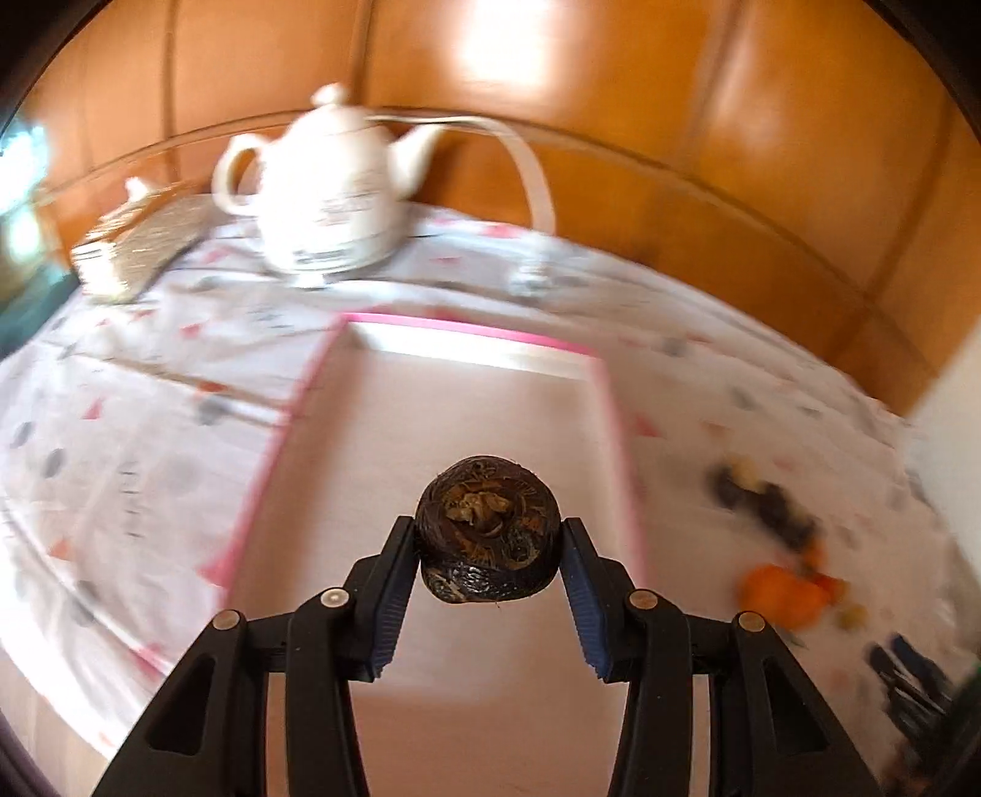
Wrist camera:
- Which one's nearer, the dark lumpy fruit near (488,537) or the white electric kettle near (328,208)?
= dark lumpy fruit
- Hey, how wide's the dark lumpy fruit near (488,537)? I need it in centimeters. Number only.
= 4.0
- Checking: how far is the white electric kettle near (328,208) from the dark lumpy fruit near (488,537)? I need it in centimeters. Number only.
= 30.5
